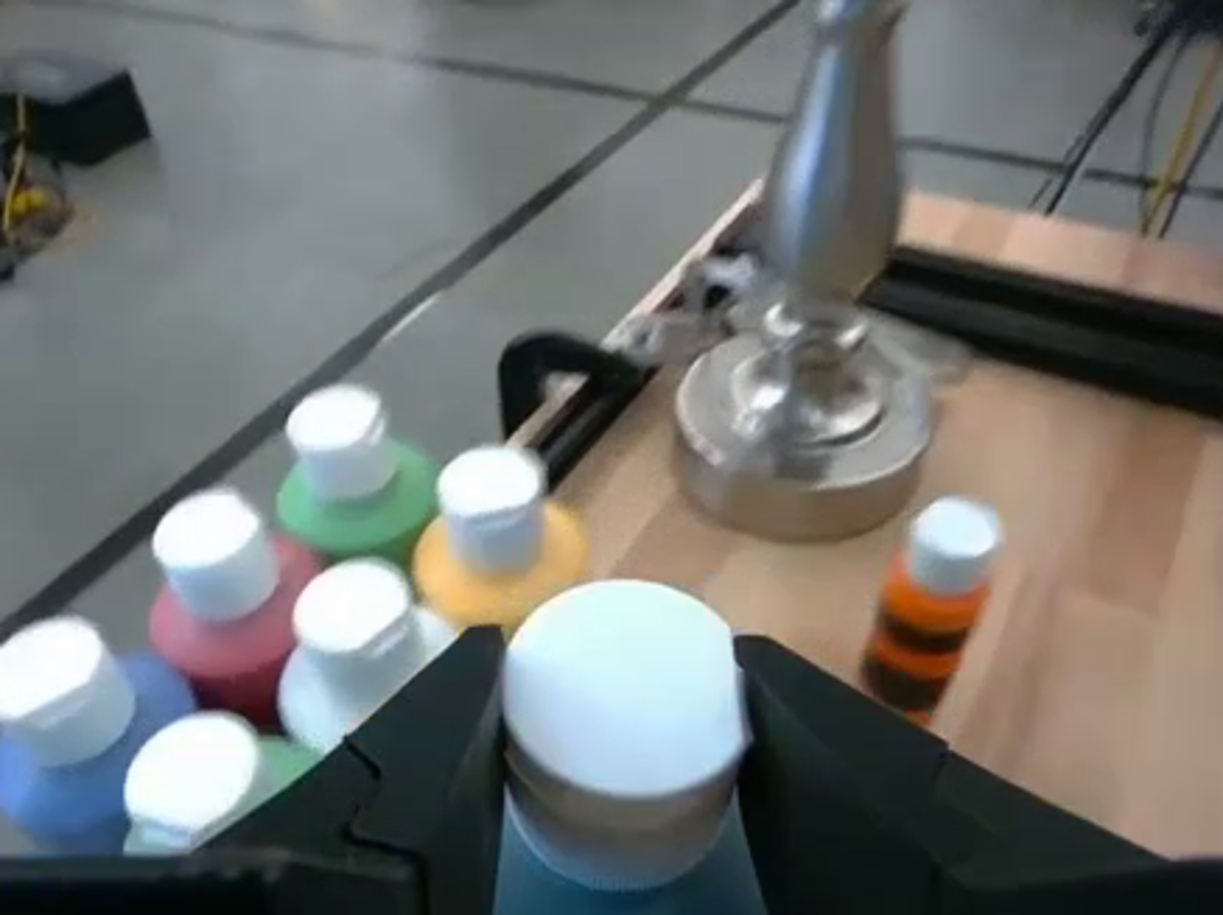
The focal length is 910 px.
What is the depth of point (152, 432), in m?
1.89
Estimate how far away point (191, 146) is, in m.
2.90
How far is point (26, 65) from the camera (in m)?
3.00
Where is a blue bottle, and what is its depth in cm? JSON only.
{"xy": [74, 700], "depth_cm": 19.9}
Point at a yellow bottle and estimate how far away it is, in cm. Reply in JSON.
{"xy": [505, 544], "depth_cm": 23.4}
